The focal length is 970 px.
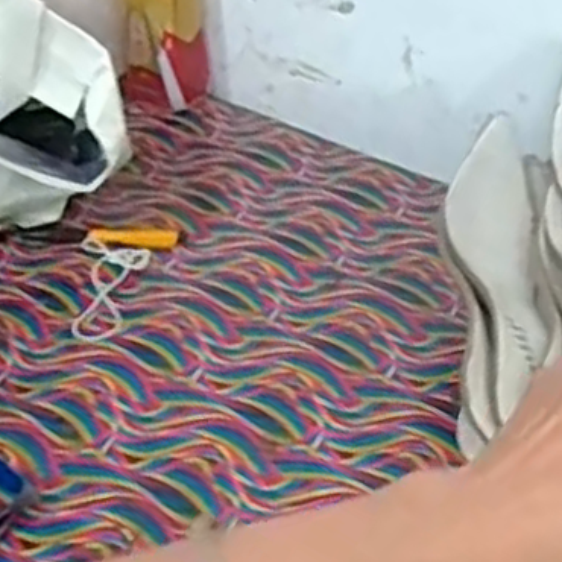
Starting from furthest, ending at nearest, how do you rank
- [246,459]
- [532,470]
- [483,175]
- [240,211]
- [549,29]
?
1. [240,211]
2. [549,29]
3. [483,175]
4. [246,459]
5. [532,470]

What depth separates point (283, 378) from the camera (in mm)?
645

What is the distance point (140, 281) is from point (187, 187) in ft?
0.47

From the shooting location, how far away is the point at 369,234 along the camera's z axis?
78.5cm

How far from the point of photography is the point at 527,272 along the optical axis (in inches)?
25.72

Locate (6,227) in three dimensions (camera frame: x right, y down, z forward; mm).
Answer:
(-218, -42, 787)

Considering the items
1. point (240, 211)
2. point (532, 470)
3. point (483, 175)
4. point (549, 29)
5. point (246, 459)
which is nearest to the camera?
point (532, 470)

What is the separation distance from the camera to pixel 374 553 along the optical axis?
30.3cm

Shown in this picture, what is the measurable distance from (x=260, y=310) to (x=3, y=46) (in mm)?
283

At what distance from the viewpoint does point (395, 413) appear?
623mm

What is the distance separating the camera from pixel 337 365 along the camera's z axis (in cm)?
65.9

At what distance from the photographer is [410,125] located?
0.85 meters

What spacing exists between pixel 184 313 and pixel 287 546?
1.343ft

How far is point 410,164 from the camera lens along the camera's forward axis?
0.86m

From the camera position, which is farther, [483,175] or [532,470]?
[483,175]

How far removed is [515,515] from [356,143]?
24.41 inches

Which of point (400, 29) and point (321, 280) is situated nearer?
point (321, 280)

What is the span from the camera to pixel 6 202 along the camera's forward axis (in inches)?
30.77

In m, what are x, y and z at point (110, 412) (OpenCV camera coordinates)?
(-0.111, 0.085, 0.628)

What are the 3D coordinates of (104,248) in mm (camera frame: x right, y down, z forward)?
(-138, -25, 768)

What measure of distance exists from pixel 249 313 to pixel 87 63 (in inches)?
8.80

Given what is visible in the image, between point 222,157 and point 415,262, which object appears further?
point 222,157

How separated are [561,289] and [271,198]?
0.28 m
